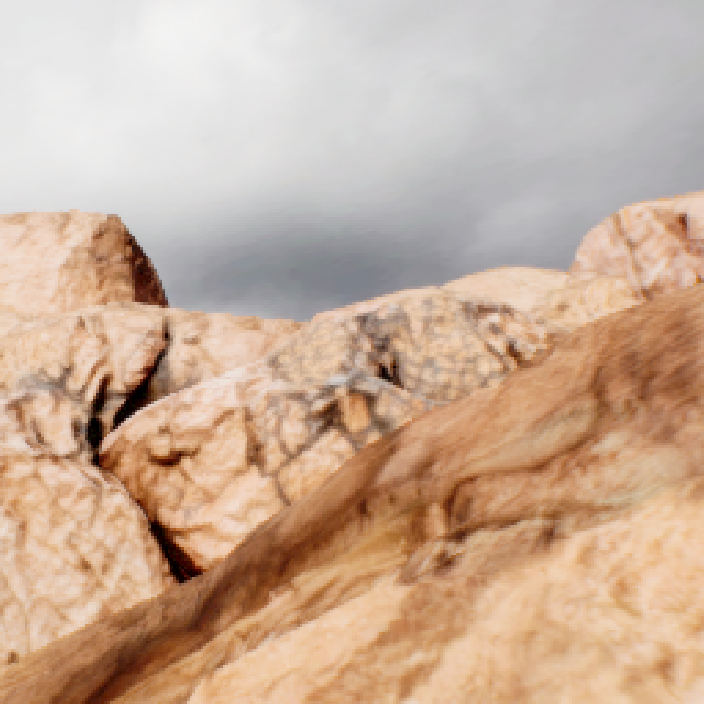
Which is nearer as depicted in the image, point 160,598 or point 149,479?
point 160,598

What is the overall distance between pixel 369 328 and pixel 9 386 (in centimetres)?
1689

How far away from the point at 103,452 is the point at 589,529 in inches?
1374

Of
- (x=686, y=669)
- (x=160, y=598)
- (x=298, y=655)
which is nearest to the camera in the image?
(x=686, y=669)

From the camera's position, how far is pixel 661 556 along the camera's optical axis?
5060 mm

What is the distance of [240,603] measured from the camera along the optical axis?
8.90 meters

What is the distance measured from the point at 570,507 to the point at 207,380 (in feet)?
115

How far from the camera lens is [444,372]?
41172 mm

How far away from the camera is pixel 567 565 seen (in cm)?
521

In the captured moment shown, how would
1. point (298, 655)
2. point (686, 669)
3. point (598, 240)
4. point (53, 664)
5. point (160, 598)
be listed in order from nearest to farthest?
1. point (686, 669)
2. point (298, 655)
3. point (53, 664)
4. point (160, 598)
5. point (598, 240)

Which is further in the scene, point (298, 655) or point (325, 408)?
point (325, 408)

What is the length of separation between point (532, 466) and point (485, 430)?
897mm

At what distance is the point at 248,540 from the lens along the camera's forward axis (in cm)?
982

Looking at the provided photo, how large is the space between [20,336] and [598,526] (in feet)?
127

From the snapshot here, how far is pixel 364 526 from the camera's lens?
860 centimetres

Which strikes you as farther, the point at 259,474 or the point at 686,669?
the point at 259,474

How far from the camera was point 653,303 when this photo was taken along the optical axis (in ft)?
32.7

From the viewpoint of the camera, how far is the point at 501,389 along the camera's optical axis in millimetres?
9547

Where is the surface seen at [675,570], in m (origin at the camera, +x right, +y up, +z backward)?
(1.61, -1.14, -4.95)

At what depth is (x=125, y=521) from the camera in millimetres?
35177

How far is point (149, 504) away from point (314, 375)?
933 cm

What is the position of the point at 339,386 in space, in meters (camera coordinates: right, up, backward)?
(-0.83, -1.54, -38.78)

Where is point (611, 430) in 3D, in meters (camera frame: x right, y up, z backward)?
(2.04, -0.65, -7.73)
